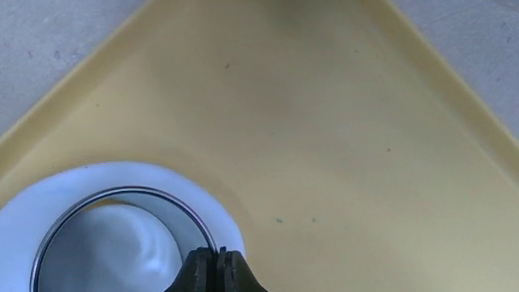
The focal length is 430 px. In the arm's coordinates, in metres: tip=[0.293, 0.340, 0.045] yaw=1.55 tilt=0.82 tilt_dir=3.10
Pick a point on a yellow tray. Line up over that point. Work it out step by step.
Yellow tray: pixel (268, 84)
Going straight down, the gripper lands at: (216, 240)
Offset right in the picture ~ 0.022 m
Offset up in the picture ~ 0.063 m
Picture right, in the arm's axes = (cos(yaw), sin(yaw)) = (cos(1.55), sin(1.55)) = (0.021, 1.000)
Picture up, in the arm's axes = (-sin(yaw), cos(yaw)) = (-1.000, 0.021)
Move = offset right * picture right + offset up * picture up = 0.022 * (0.021, 1.000) + 0.063 * (-1.000, 0.021) = (-0.063, 0.023) m
Goal = tip + move = (0.293, 0.340) + (-0.063, 0.023) = (0.230, 0.363) m
Length of the move = sqrt((-0.063)**2 + 0.023**2) = 0.067 m
Lined up to begin with (within 0.02 m)? 0.067 >= 0.02, so no
